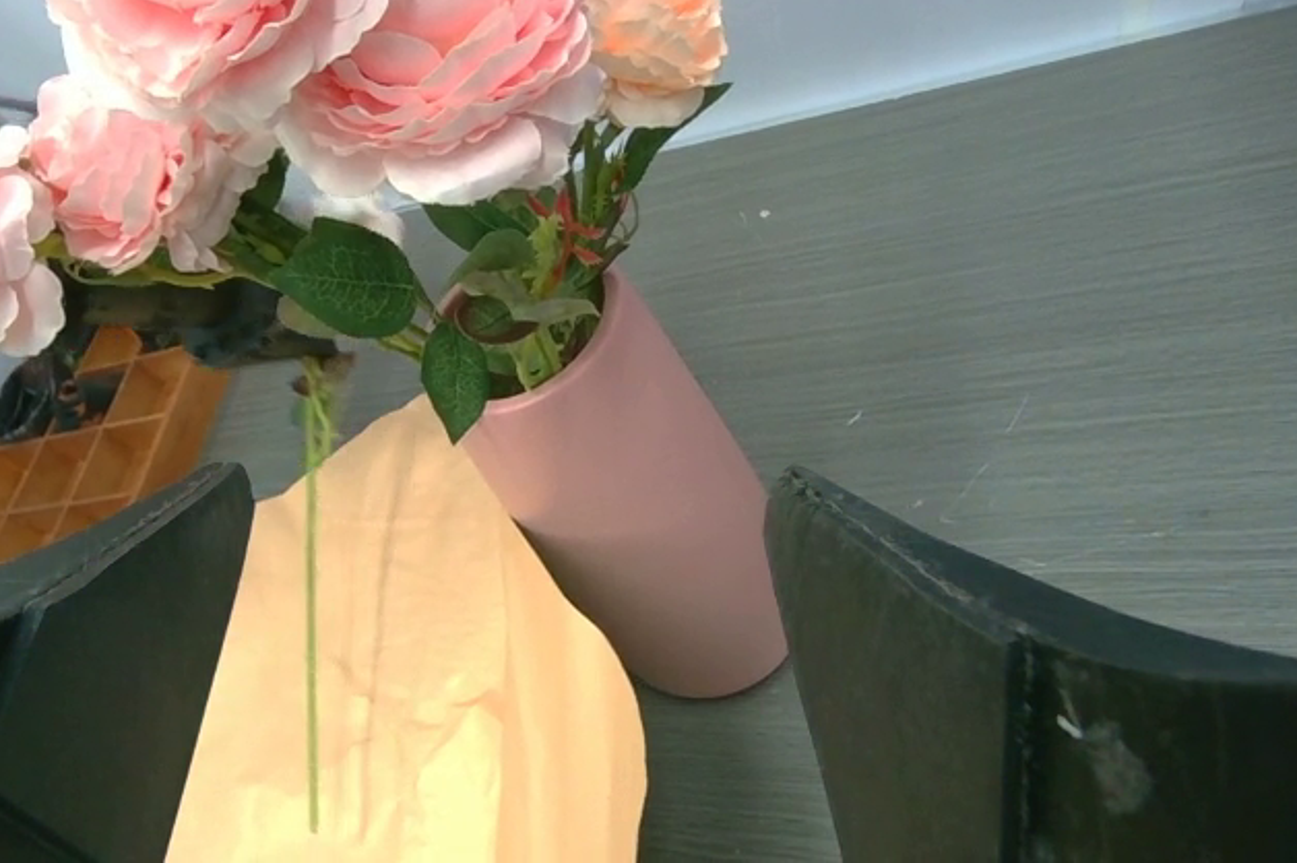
**After spinning the image half a turn, is the leaf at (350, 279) on the right-hand side?**
yes

**For a viewer looking at a mirror reflection of this photo, which item sits on the right-hand side, the leaf or the vase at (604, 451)?**
the leaf

**Suppose the picture is drawn on a screen starting at its bottom row. Which shows up first, the leaf or the vase?**
the vase

**Treating the image as a 2D array with row 0 at the bottom, is the vase in a lower-numbered row than the leaf?**
yes

